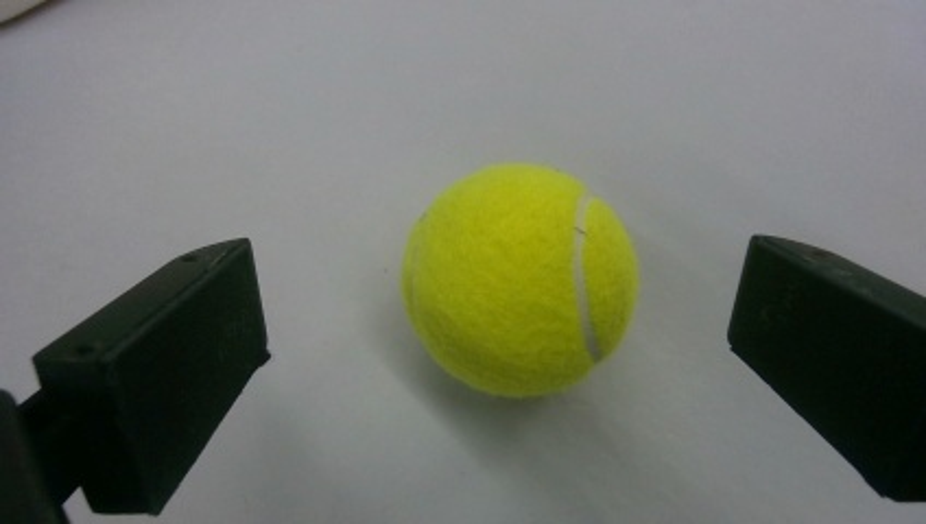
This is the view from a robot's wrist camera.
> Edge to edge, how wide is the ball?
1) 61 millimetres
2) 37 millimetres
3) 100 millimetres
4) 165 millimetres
1
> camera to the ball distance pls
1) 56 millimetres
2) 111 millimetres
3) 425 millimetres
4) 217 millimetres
2
